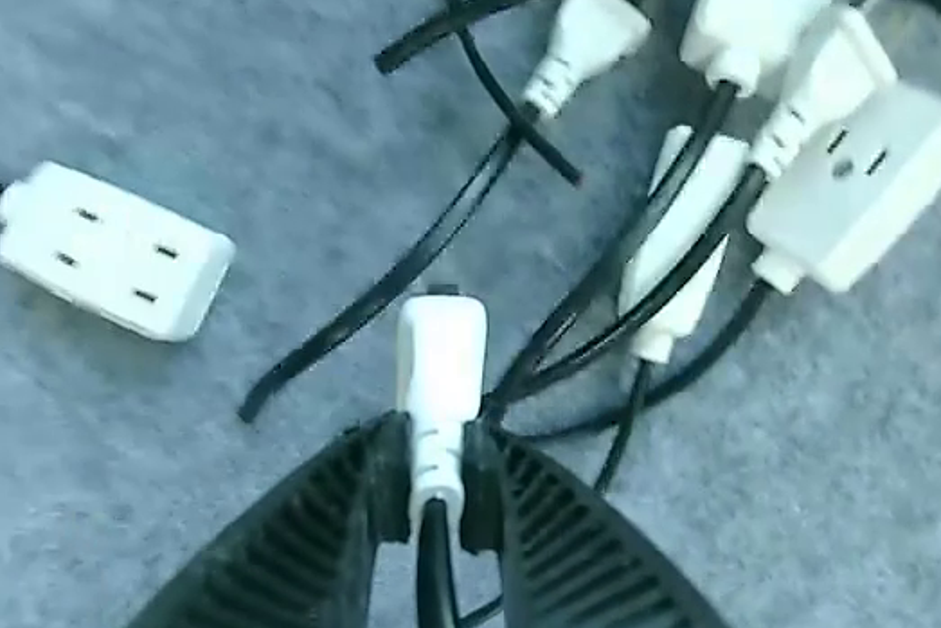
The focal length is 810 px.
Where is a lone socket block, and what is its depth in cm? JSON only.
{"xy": [116, 249], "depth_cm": 20.2}
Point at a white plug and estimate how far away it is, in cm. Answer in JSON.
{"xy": [441, 355], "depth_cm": 13.4}
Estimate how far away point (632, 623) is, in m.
0.087
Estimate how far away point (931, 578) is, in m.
0.223
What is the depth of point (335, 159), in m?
0.223
